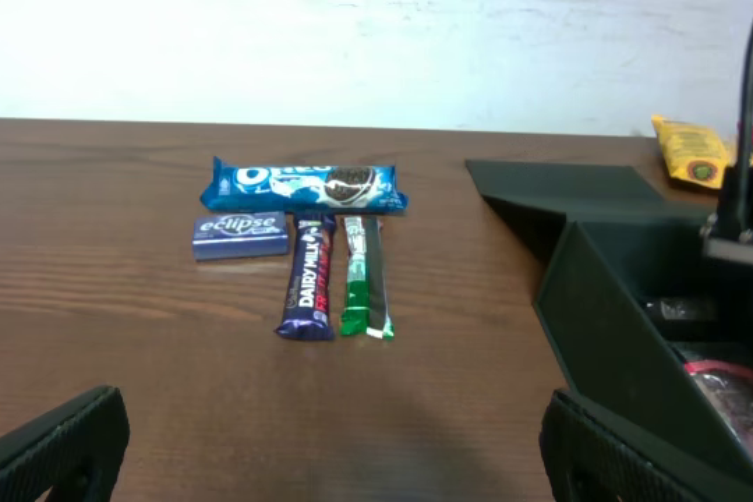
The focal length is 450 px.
Q: Camera view: the Oreo pack at (x=303, y=183) left or right of the gripper? Reply in plain English.
A: Pretty sure it's left.
Q: What is the depth gap between the gripper fingertips and the Oreo pack at (x=303, y=183), along the approach direction only? No need to be exact. Reply in plain English.
A: Around 326 millimeters forward.
